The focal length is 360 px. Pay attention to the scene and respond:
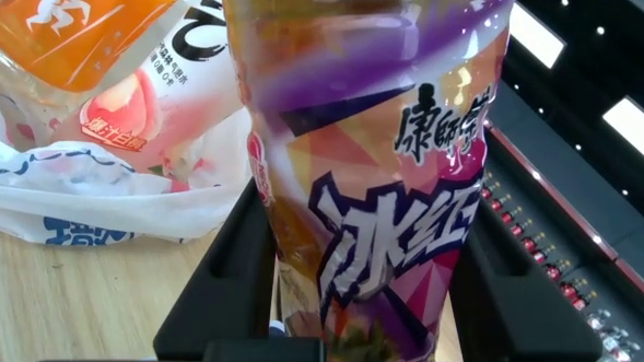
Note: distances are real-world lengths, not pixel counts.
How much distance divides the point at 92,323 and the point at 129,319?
0.073ft

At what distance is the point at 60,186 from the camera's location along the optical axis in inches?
6.83

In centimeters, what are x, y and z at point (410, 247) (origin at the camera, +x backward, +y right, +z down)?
(-7.9, 2.0, 1.5)

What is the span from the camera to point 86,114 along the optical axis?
8.54 inches

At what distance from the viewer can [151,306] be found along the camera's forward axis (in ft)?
0.737

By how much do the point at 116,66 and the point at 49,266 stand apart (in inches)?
6.59

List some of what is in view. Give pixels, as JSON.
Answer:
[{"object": "purple-labelled tea bottle", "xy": [376, 174]}]

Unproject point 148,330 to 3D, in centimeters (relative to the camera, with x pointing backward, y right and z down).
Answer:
(-21.1, -10.2, 8.8)

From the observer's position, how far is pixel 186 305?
0.073 metres

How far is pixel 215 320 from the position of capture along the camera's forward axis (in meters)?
0.070

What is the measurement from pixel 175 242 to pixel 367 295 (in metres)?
0.236

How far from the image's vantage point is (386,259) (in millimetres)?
79

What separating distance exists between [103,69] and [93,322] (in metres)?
0.185

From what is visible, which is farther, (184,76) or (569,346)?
(184,76)

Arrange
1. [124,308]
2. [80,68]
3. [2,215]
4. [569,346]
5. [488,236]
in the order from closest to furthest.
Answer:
1. [569,346]
2. [488,236]
3. [2,215]
4. [124,308]
5. [80,68]

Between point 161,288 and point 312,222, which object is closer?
point 312,222

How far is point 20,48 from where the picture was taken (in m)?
0.236

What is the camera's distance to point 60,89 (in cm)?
25.7
